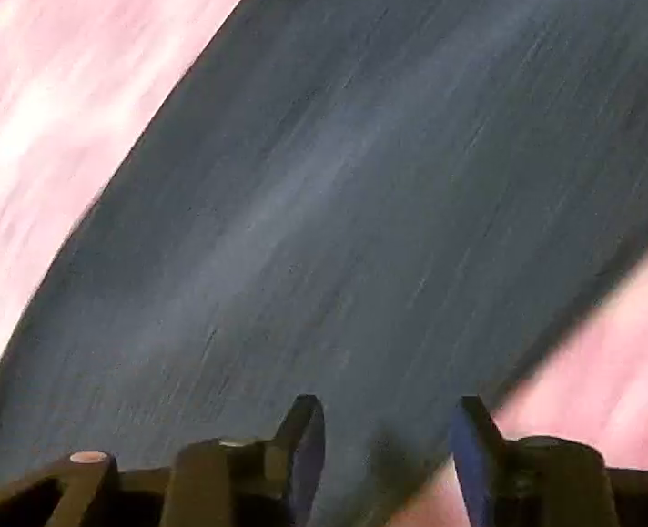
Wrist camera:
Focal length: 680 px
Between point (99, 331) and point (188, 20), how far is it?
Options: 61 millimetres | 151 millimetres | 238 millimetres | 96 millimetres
151 millimetres

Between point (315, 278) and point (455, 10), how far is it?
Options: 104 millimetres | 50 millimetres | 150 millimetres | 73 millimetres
104 millimetres

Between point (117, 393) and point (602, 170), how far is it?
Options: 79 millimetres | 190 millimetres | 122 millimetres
190 millimetres

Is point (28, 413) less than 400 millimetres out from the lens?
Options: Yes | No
Yes

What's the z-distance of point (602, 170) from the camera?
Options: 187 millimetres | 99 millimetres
187 millimetres

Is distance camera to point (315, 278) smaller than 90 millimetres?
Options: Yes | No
No

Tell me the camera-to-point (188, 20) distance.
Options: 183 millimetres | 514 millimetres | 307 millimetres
307 millimetres

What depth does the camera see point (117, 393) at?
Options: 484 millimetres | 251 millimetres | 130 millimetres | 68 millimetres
251 millimetres

